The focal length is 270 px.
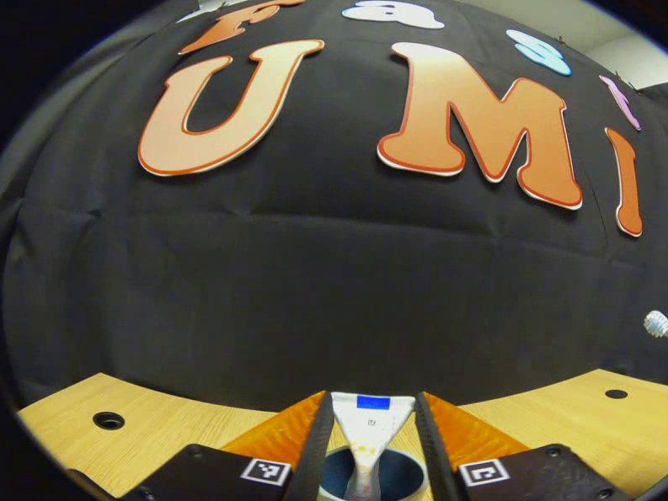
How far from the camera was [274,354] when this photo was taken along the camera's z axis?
1.138ft

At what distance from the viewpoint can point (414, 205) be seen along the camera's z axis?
1.129 feet

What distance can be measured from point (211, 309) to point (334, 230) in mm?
210

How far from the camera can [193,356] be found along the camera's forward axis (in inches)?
13.54

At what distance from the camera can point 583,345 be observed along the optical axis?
0.372 m

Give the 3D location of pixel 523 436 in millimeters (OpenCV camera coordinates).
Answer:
(267, 303, 224)

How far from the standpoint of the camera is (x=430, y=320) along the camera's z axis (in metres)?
0.353

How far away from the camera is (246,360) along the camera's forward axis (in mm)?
346

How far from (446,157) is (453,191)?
58 mm

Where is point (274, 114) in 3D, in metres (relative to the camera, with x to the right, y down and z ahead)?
(-0.091, -0.222, 0.335)

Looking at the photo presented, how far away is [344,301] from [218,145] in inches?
12.21

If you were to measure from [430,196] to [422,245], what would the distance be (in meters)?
0.077

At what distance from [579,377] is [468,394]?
0.344 metres

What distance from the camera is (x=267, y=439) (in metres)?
0.071

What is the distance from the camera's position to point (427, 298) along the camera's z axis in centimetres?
35.1

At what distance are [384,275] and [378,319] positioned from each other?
0.227ft

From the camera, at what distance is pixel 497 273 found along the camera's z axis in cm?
35.2

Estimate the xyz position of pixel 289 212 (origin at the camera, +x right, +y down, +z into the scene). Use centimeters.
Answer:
(-5.8, -5.6, 34.1)
